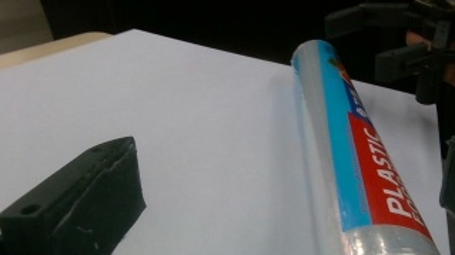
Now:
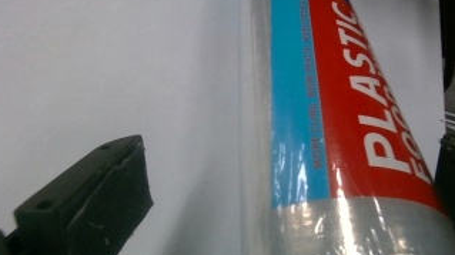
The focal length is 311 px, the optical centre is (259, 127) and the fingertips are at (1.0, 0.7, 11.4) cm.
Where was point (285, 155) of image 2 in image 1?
[345, 208]
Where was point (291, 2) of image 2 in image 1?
[340, 128]
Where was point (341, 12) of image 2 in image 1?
[369, 134]
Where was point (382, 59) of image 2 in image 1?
[397, 162]
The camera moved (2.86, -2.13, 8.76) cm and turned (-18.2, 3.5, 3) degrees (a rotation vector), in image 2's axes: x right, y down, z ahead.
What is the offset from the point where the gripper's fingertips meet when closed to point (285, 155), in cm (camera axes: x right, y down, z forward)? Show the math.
In image 1: (345, 208)
Lens distortion: small
Corrected for the turn = (345, 208) rotated by (18.2, -3.5, -3) degrees = (324, 103)
Shift in y = 103 - 155 = -52 px
Pixels from centre = 103 - 127 = -24 px
Depth = (focal length * move down - pixels from centre * move ahead) / shift = (311 * (-2.13) - (-24) * 8.76) / (-52) = (-662.43 - (-210.24)) / (-52) = -452.19 / (-52) = 8.7 cm
Right of the camera = (x - centre x) * depth / focal length = (285 - 259) * 8.7 / 311 = 0.7 cm
Down from the camera = (y - centre y) * depth / focal length = (155 - 127) * 8.7 / 311 = 0.8 cm
From the fingertips = (right, down, depth) - fingertips = (0.7, 0.8, 8.7) - (1.0, 0.7, 11.4) = (-0.3, 0.1, -2.7) cm
Between the fingers? maybe
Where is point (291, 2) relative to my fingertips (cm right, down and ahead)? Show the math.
In image 1: (340, 128)
Lens distortion: small
Corrected for the turn = (340, 128) rotated by (18.2, -3.5, -3) degrees = (321, 23)
Shift in x = 321 - 291 = 30 px
Pixels from centre = 321 - 259 = 62 px
Depth = (focal length * move right - pixels from centre * move ahead) / shift = (311 * 2.86 - 62 * 8.76) / 30 = (889.46 - 543.12) / 30 = 346.34 / 30 = 11.5 cm
Right of the camera = (x - centre x) * depth / focal length = (291 - 259) * 11.5 / 311 = 1.2 cm
Down from the camera = (y - centre y) * depth / focal length = (2 - 127) * 11.5 / 311 = -4.6 cm
From the fingertips = (right, down, depth) - fingertips = (1.2, -4.6, 11.5) - (1.0, 0.7, 11.4) = (0.2, -5.3, 0.1) cm
Between the fingers? no
